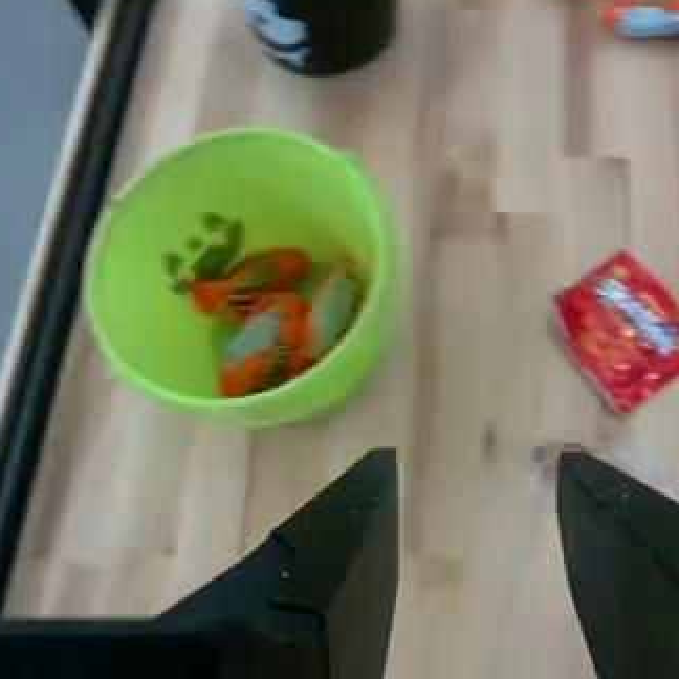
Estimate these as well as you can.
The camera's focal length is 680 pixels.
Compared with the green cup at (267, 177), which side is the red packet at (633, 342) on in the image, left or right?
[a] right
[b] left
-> [a]
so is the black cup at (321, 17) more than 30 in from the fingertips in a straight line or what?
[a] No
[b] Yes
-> [a]
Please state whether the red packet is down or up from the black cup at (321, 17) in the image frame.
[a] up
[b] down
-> [b]
